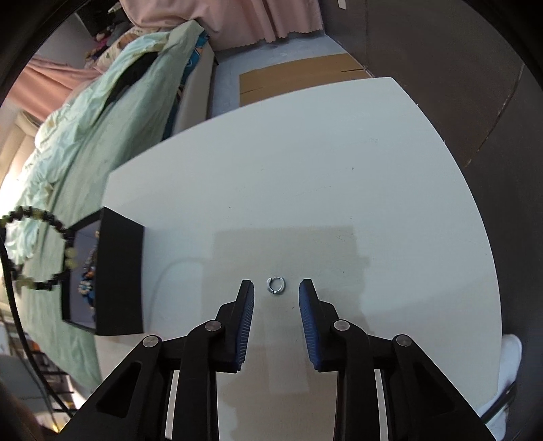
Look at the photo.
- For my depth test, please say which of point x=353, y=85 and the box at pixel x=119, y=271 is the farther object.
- Point x=353, y=85.
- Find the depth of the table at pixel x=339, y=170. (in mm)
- Approximately 160 millimetres.
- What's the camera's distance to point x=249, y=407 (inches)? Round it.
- Approximately 5 inches.
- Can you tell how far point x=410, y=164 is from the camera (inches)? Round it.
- Approximately 6 inches.
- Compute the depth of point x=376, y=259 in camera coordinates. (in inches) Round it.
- Approximately 5 inches.
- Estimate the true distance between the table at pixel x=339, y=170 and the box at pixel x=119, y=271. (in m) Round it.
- Approximately 0.22 metres.
